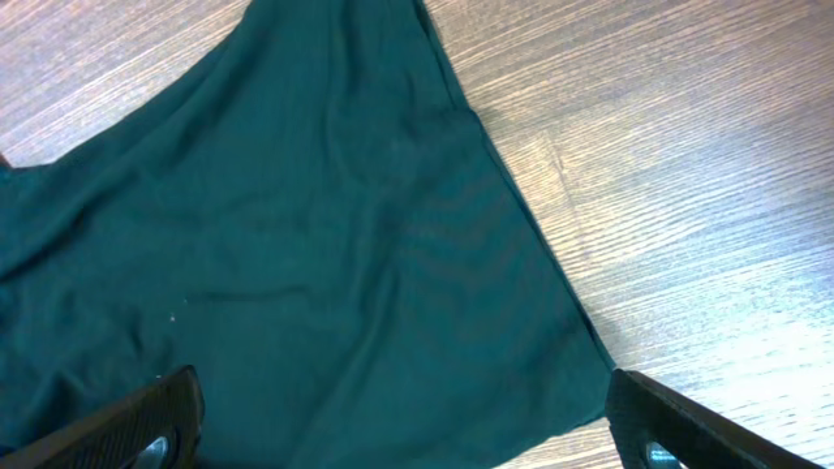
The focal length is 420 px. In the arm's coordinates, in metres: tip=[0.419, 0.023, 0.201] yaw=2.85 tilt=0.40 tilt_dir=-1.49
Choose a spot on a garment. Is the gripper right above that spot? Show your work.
Garment: at (282, 239)
Where the gripper would land: (458, 266)
Gap right in the picture ~ -0.135 m
Gap up in the picture ~ 0.017 m
Picture right, in the arm's axes = (cos(yaw), sin(yaw)) = (cos(2.85), sin(2.85)) = (-0.958, 0.287)
Picture up, in the arm's axes = (-sin(yaw), cos(yaw)) = (-0.287, -0.958)
Move = gap right * picture right + gap up * picture up = -0.135 * (-0.958, 0.287) + 0.017 * (-0.287, -0.958) = (0.124, -0.055) m
New position = tip + move = (0.419, 0.023) + (0.124, -0.055) = (0.543, -0.032) m
Distance to move = sqrt(0.124**2 + (-0.055)**2) = 0.136 m
Lined up (within 0.02 m)? 0.136 >= 0.02, so no
